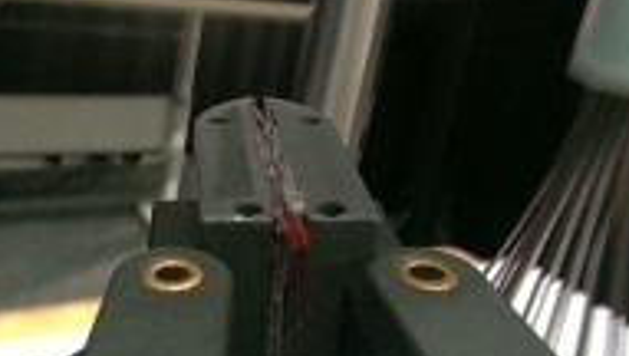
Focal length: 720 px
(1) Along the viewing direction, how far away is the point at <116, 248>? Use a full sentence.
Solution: The point at <116, 248> is at a depth of 187.0 cm.
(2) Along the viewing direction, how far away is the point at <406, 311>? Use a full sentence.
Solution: The point at <406, 311> is at a depth of 7.1 cm.
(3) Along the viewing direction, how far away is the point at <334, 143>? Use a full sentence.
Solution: The point at <334, 143> is at a depth of 10.3 cm.
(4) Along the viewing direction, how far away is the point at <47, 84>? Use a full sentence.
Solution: The point at <47, 84> is at a depth of 192.8 cm.
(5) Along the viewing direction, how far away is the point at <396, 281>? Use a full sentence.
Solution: The point at <396, 281> is at a depth of 7.6 cm.
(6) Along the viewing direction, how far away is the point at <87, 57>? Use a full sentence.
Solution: The point at <87, 57> is at a depth of 196.8 cm.
